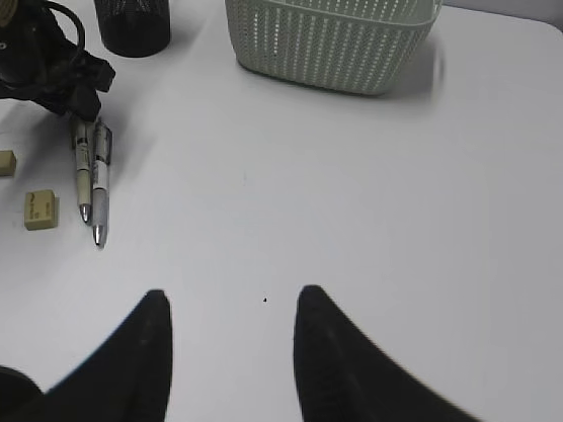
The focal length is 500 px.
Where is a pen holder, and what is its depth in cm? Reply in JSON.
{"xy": [133, 25], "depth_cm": 49.5}
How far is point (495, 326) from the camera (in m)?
0.354
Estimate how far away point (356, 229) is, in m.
0.400
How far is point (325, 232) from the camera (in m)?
0.397
